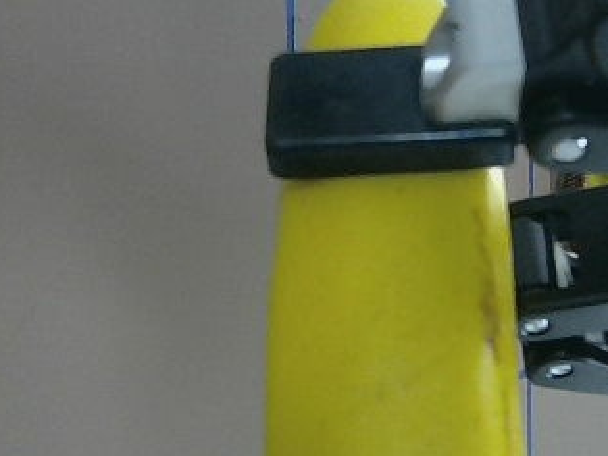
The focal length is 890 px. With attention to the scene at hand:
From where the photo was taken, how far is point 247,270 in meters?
0.66

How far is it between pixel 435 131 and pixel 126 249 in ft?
1.51

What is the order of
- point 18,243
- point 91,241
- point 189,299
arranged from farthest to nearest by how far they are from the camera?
point 189,299 > point 91,241 > point 18,243

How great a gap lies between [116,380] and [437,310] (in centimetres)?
47.0

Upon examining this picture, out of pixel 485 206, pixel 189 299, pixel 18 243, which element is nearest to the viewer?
pixel 485 206

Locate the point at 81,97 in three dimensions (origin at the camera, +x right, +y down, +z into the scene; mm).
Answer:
(-132, -78, 546)

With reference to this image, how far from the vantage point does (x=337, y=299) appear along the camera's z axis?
135 millimetres

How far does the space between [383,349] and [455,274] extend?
0.65 inches

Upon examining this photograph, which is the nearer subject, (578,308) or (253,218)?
(578,308)

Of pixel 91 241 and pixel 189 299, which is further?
pixel 189 299

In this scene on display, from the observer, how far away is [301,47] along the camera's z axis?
0.69m

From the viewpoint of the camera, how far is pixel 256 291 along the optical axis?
668 millimetres

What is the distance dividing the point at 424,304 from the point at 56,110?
43.9 cm

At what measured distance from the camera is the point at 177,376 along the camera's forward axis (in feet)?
2.01

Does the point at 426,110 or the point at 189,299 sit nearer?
the point at 426,110

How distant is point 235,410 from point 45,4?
1.008 feet

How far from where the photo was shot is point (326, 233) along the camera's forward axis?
140mm

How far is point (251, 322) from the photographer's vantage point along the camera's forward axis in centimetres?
66.4

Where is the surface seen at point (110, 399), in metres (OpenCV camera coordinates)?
(-0.121, 0.108, 0.571)

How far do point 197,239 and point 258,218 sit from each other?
0.203 ft

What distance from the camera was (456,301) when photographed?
13.4 cm

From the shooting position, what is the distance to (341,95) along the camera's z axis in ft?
0.46

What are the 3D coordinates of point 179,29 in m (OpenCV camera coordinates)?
(-0.081, -0.131, 0.602)
